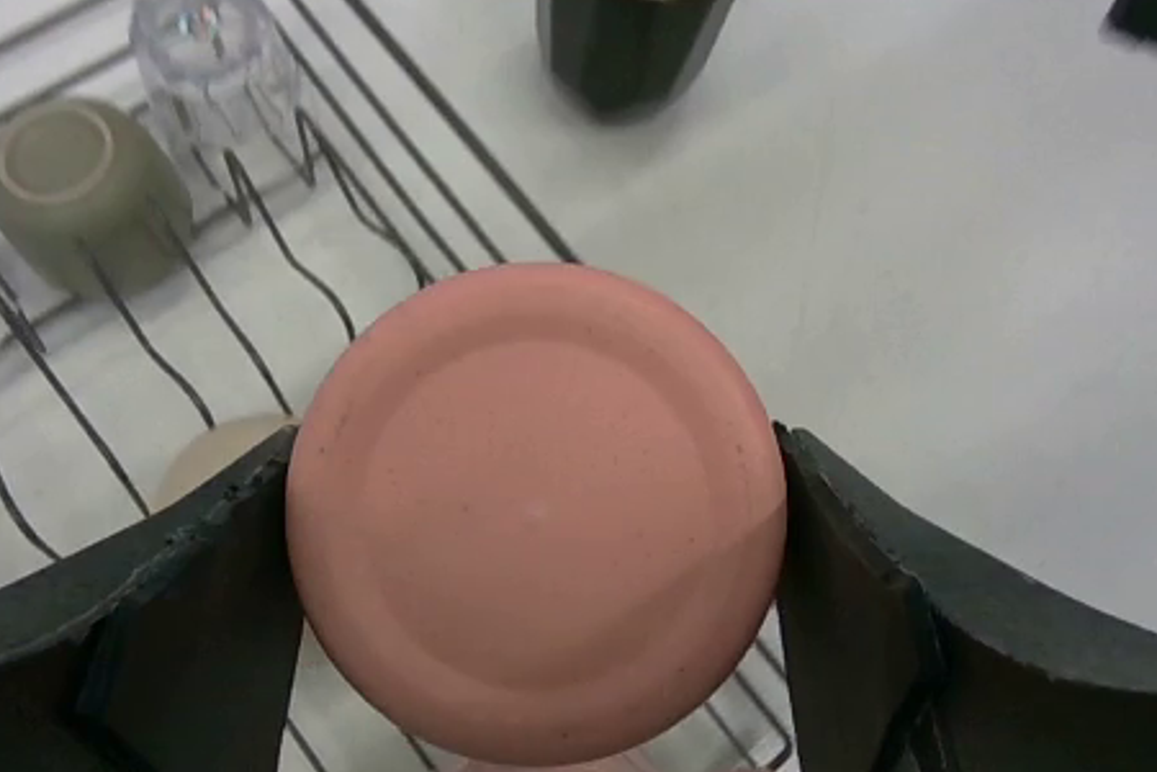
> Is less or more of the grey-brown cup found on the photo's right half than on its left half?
Less.
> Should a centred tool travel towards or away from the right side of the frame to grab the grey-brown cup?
Away from.
